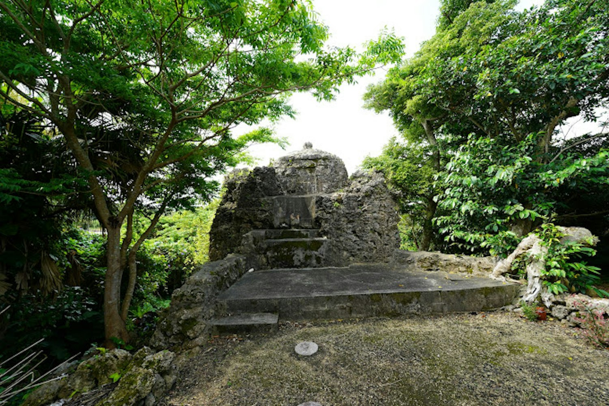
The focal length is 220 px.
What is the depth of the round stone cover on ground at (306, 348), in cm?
239.1
